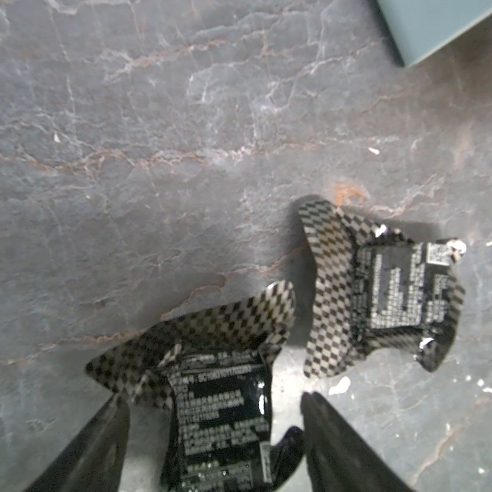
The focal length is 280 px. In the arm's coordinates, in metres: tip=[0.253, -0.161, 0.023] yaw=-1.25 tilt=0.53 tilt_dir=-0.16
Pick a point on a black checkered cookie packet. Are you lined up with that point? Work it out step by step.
Black checkered cookie packet: at (251, 323)
Going straight down, the gripper lands at: (214, 404)
Gap right in the picture ≈ 0.014 m
Gap up in the picture ≈ 0.024 m
Picture right, in the arm's axes = (cos(yaw), sin(yaw)) = (cos(-1.25), sin(-1.25)) = (0.315, -0.949)
Picture up, in the arm's axes = (-sin(yaw), cos(yaw)) = (0.949, 0.315)
Move = gap right × picture right + gap up × picture up = 0.014 × (0.315, -0.949) + 0.024 × (0.949, 0.315) = (0.027, -0.006) m
New position = tip + move = (0.253, -0.161) + (0.027, -0.006) = (0.280, -0.167) m
Length of the move = √(0.027² + (-0.006)²) = 0.028 m
Lined up (within 0.02 m)? 0.028 ≥ 0.02, so no
